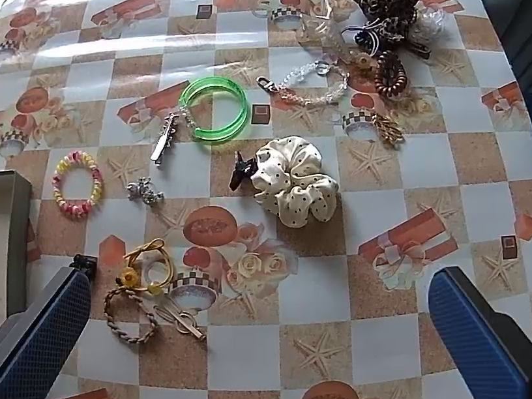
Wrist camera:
Prompt: Edge to edge, how wide is the spotted white scrunchie?
[a] 7 centimeters [b] 15 centimeters
Response: a

Prompt: Give the depth of the spotted white scrunchie relative to the camera.
[a] 38 centimeters [b] 23 centimeters [c] 14 centimeters [d] 9 centimeters
Response: a

